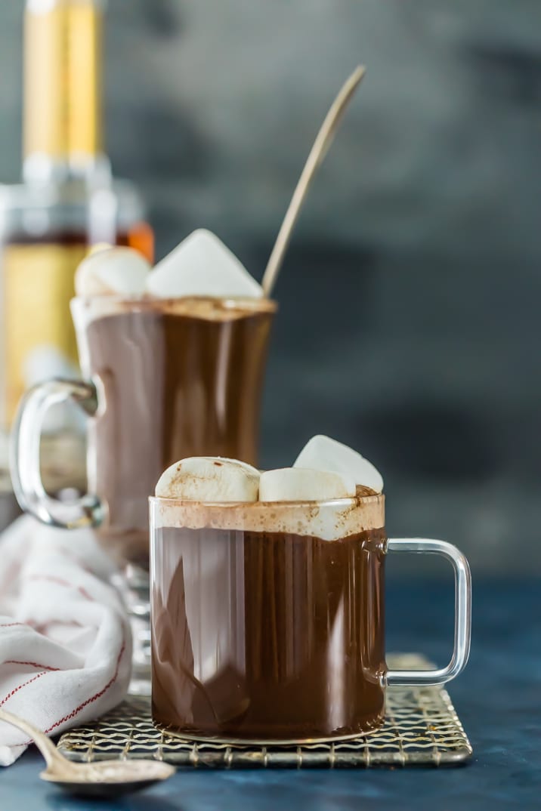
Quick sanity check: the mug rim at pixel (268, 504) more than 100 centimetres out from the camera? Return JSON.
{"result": false}

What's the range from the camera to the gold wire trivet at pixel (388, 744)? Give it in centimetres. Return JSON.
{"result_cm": 58}

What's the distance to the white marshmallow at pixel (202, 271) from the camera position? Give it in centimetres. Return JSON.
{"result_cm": 69}

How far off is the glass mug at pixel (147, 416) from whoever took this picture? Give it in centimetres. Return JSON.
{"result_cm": 69}

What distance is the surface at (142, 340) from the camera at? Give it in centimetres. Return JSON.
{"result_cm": 69}

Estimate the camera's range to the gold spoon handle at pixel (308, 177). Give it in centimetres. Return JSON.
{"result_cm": 71}

